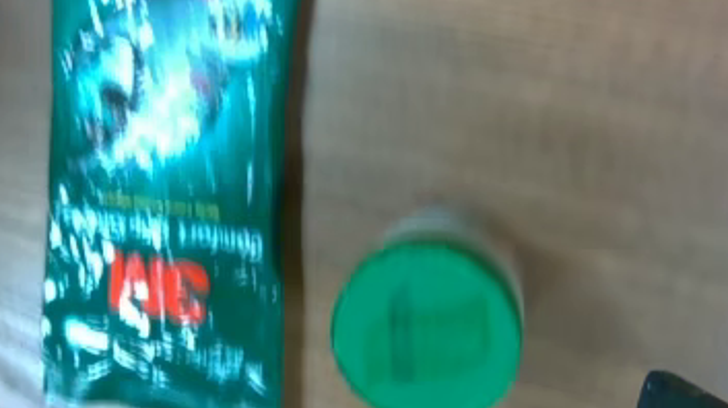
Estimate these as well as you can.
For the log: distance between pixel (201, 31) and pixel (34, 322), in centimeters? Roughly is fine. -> Roughly 20 centimeters.
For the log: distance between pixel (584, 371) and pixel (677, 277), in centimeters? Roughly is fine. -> Roughly 6 centimeters.
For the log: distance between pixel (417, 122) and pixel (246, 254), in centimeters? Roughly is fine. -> Roughly 10 centimeters.
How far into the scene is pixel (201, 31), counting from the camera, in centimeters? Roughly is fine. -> Roughly 30 centimeters.
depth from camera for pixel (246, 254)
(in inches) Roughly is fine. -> Roughly 13 inches.
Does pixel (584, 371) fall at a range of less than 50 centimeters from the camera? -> Yes.
